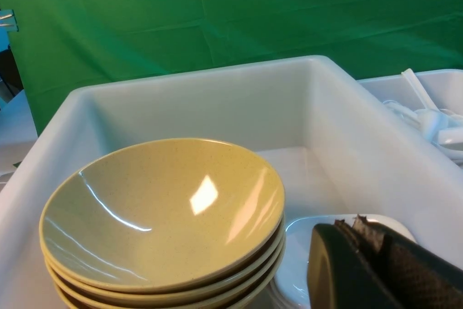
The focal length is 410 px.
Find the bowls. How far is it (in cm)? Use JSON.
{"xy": [161, 208], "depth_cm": 42.4}
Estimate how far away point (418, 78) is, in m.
0.66
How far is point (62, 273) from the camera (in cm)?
29.2
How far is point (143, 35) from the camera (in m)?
0.66
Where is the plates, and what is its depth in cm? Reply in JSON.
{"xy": [297, 249], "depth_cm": 40.6}
